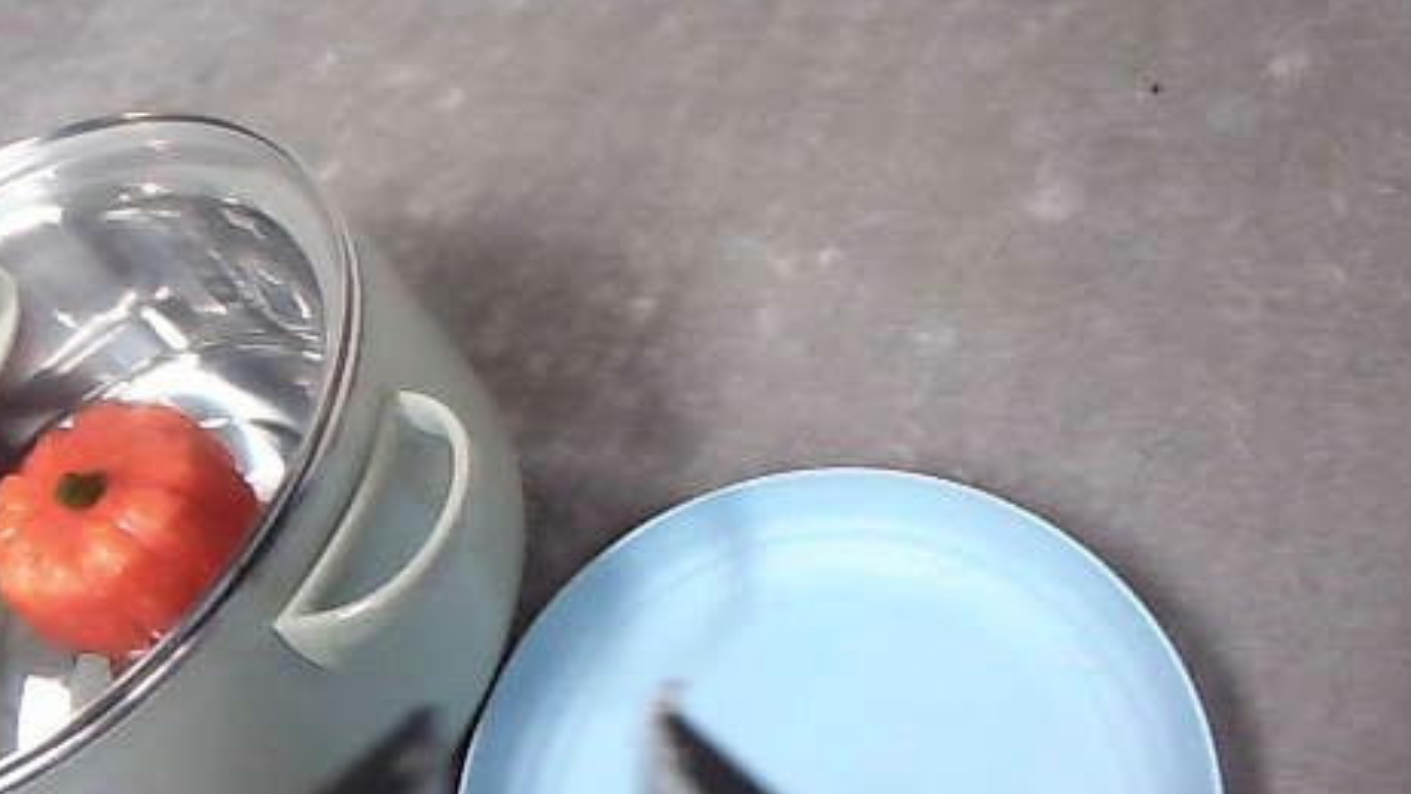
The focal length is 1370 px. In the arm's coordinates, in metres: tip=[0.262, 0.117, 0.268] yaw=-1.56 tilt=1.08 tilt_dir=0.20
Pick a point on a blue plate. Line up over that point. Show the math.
Blue plate: at (844, 789)
Going straight down, the gripper lands: below the picture
Offset right in the picture ≈ 0.004 m
Offset up in the picture ≈ 0.109 m
Picture right, in the arm's axes = (cos(yaw), sin(yaw)) = (cos(-1.56), sin(-1.56)) = (0.011, -1.000)
Picture up, in the arm's axes = (-sin(yaw), cos(yaw)) = (1.000, 0.011)
Move = offset right · picture right + offset up · picture up = 0.004 · (0.011, -1.000) + 0.109 · (1.000, 0.011) = (0.109, -0.003) m
Target = tip + move = (0.262, 0.117) + (0.109, -0.003) = (0.371, 0.114) m
Distance to move = √(0.109² + (-0.003)²) = 0.109 m
Already lined up (within 0.02 m)? 0.109 ≥ 0.02, so no
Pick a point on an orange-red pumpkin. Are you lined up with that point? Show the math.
Orange-red pumpkin: at (117, 526)
Going straight down, the gripper lands: below the picture
Offset right in the picture ≈ -0.181 m
Offset up in the picture ≈ 0.173 m
Picture right, in the arm's axes = (cos(yaw), sin(yaw)) = (cos(-1.56), sin(-1.56)) = (0.011, -1.000)
Picture up, in the arm's axes = (-sin(yaw), cos(yaw)) = (1.000, 0.011)
Move = offset right · picture right + offset up · picture up = -0.181 · (0.011, -1.000) + 0.173 · (1.000, 0.011) = (0.171, 0.183) m
Target = tip + move = (0.262, 0.117) + (0.171, 0.183) = (0.433, 0.300) m
Distance to move = √(0.171² + 0.183²) = 0.250 m
Lined up (within 0.02 m)? 0.250 ≥ 0.02, so no
